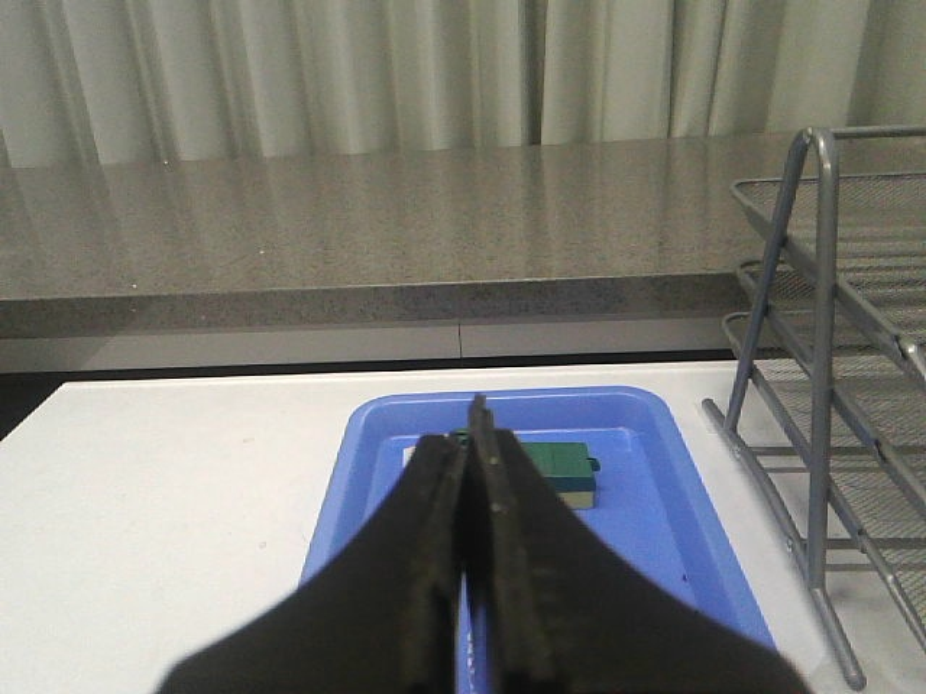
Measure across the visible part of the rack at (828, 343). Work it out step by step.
Physical span: about 27.3 cm
Edge pixels: (814, 129), (814, 603)
Span in the image = 603 - 129 = 474 px
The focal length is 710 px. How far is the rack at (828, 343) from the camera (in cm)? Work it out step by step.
Distance = focal length * physical span / span in the image = 710 * 27.3 / 474 = 40.9 cm
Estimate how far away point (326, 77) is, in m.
1.277
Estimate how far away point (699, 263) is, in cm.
69.8
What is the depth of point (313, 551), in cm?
46.1
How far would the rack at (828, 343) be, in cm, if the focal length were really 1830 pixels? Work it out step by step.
Distance = focal length * physical span / span in the image = 1830 * 27.3 / 474 = 105.4 cm
